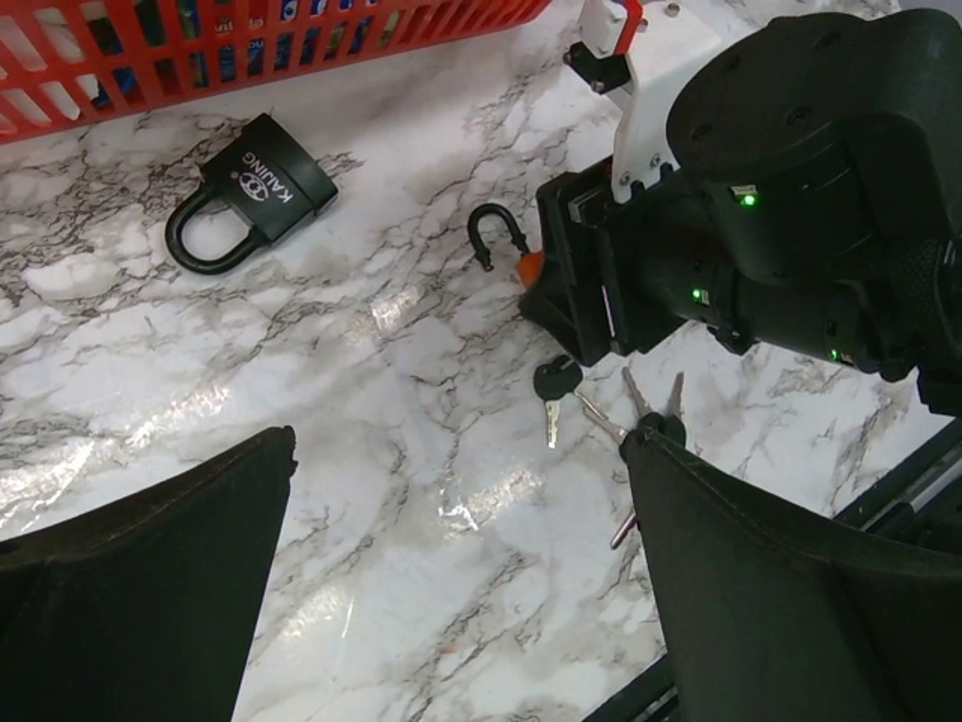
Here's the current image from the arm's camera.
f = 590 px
The small metal key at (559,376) is where the black padlock has to end up. Which way does it move, left or right?
Options: left | right
=> right
With respect to the picture, does the black padlock head down or up to reach the small metal key?
Options: down | up
=> down
